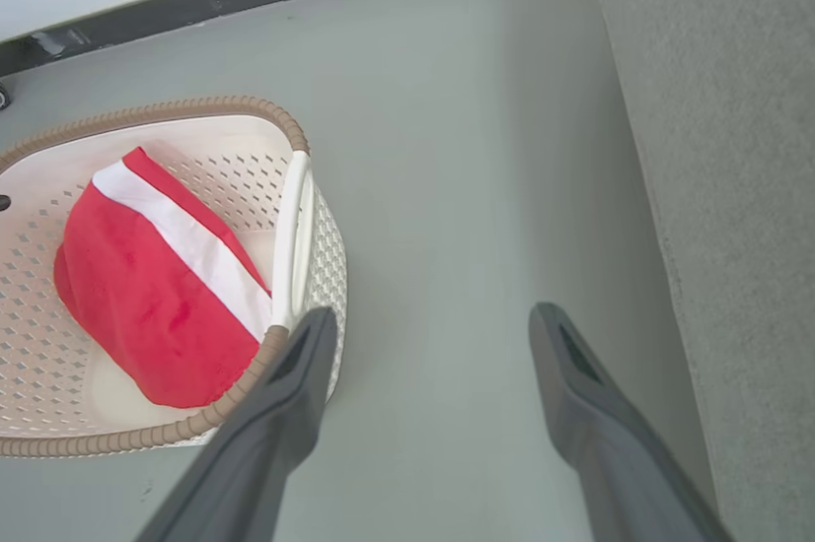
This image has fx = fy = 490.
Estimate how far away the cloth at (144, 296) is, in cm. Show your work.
True size ≈ 14.9 cm
Opposite edges: (96, 341), (224, 224)
Apparent size = √((224 - 96)² + (341 - 224)²) = 173 px
Distance from the camera = focal length × true size / apparent size = 490 × 14.9 / 173 = 42.2 cm
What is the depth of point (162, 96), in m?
0.602
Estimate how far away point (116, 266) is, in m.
0.384
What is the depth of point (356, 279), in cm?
43.8
